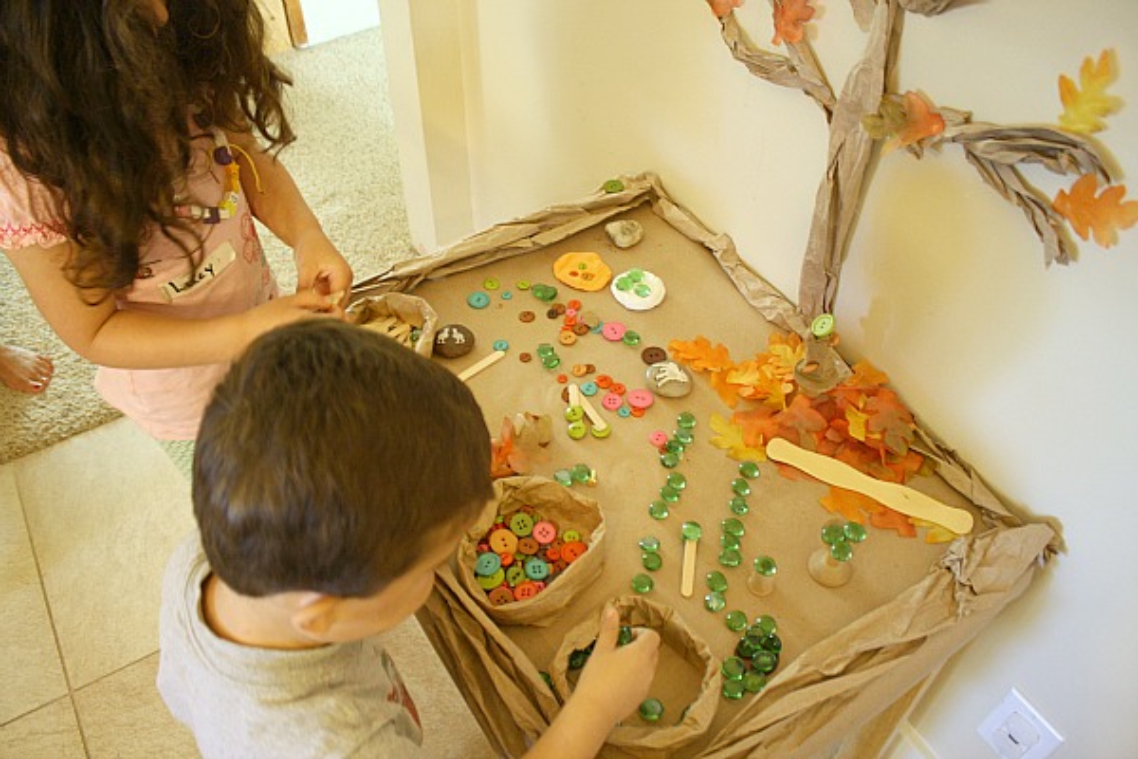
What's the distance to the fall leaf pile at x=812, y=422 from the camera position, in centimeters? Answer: Approximately 102.5 cm
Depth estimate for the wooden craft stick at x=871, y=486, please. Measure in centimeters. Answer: Approximately 98.7 cm
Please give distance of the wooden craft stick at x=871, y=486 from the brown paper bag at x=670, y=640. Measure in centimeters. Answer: Approximately 24.4 cm
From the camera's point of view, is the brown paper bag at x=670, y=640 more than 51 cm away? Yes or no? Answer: Yes
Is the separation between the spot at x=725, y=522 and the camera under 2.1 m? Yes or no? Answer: Yes
